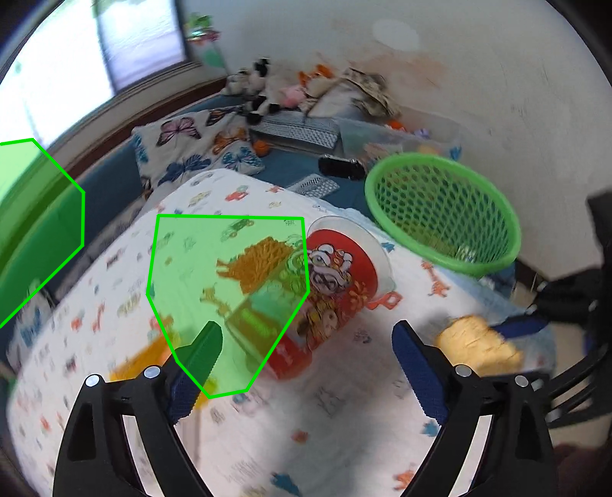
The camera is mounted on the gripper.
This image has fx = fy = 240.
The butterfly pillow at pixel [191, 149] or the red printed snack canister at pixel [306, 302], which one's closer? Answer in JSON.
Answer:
{"result": "red printed snack canister"}
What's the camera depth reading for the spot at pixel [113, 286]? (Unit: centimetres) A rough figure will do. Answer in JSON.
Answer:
{"result_cm": 28}
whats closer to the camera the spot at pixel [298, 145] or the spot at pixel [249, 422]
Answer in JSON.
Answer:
{"result": "spot at pixel [249, 422]"}
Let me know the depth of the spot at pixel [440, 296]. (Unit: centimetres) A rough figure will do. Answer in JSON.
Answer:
{"result_cm": 22}
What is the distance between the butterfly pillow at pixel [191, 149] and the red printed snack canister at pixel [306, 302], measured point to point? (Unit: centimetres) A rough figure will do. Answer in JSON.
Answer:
{"result_cm": 104}
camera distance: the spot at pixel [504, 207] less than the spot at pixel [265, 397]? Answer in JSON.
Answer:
{"result": false}
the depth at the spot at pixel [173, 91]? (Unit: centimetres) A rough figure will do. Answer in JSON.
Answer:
{"result_cm": 123}
